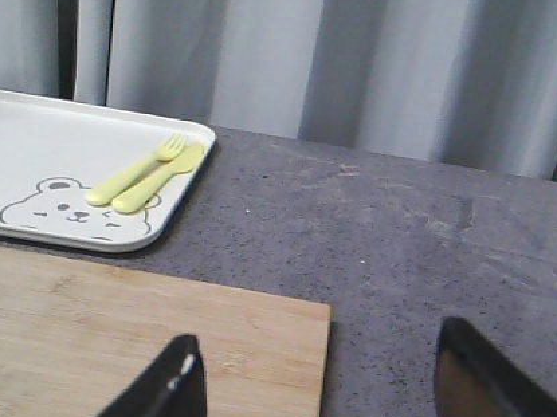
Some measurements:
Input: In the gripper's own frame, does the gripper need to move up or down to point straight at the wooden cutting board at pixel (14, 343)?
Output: It's down.
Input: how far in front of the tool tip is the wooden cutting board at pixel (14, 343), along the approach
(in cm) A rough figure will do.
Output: About 22 cm, forward only.
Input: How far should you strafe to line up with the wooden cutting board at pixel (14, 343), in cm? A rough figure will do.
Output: Probably 17 cm to the left.
